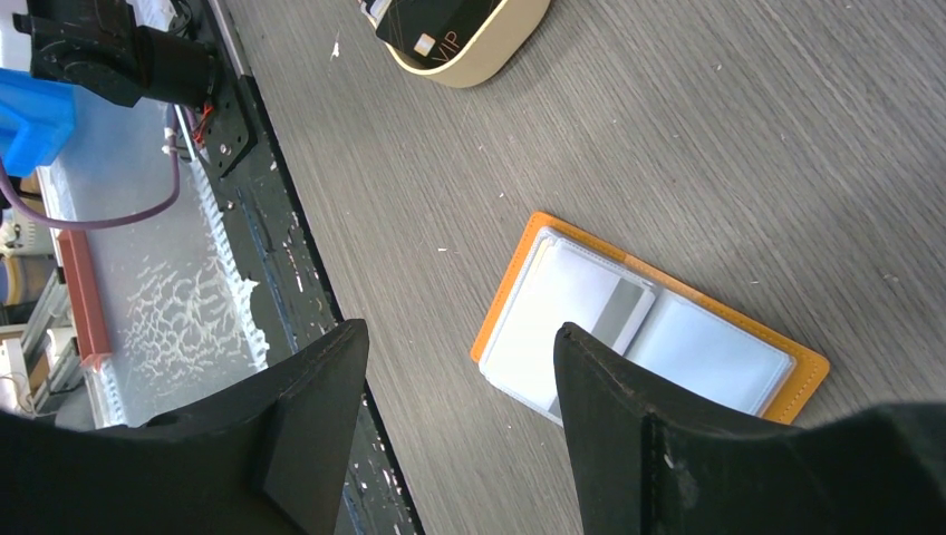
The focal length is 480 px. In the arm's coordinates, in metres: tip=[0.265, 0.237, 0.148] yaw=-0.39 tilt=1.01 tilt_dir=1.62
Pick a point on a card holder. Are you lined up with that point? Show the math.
Card holder: pixel (576, 281)
Going straight down, the gripper lands at: (588, 309)
Error right in the picture ~ -0.006 m
Error up in the picture ~ 0.014 m
Picture right, in the arm's axes = (cos(yaw), sin(yaw)) = (cos(-0.39), sin(-0.39)) = (0.925, -0.380)
Picture up, in the arm's axes = (-sin(yaw), cos(yaw)) = (0.380, 0.925)
Move = error right * picture right + error up * picture up = -0.006 * (0.925, -0.380) + 0.014 * (0.380, 0.925) = (0.000, 0.015) m
Goal = tip + move = (0.265, 0.237) + (0.000, 0.015) = (0.265, 0.252) m
Distance to move = sqrt(0.000**2 + 0.015**2) = 0.015 m
Lined up (within 0.02 m)? 0.015 < 0.02, so yes
